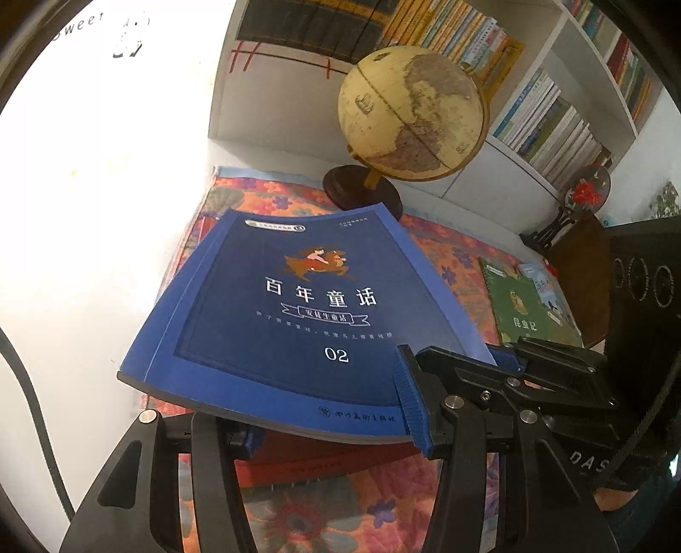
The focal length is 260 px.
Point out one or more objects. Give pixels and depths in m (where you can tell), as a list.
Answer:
- red book (324,464): 0.148 m
- bookshelf (549,123)
- green book (528,311): 0.380 m
- globe (413,115): 0.217 m
- blue book (298,315): 0.132 m

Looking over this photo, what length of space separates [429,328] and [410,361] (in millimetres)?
46

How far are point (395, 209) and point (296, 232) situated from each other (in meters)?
0.23

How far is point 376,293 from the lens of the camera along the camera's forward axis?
0.17 metres

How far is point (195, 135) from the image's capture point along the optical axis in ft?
1.22

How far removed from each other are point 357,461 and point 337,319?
0.363ft

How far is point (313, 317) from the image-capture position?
5.39 inches

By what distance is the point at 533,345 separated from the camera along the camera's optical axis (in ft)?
0.43

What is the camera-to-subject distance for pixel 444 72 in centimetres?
19.4

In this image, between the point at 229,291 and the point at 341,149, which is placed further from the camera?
the point at 341,149

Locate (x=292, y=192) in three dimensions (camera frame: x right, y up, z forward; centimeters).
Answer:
(-6.4, 12.8, 34.9)

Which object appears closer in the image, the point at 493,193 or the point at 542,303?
the point at 542,303

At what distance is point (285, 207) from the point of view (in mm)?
315

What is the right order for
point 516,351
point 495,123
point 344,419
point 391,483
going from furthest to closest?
point 495,123, point 391,483, point 516,351, point 344,419

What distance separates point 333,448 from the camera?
155mm

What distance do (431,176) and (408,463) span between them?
0.32 metres

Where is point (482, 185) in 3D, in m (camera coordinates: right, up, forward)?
(0.330, 0.224, 0.502)

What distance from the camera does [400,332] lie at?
0.14 metres
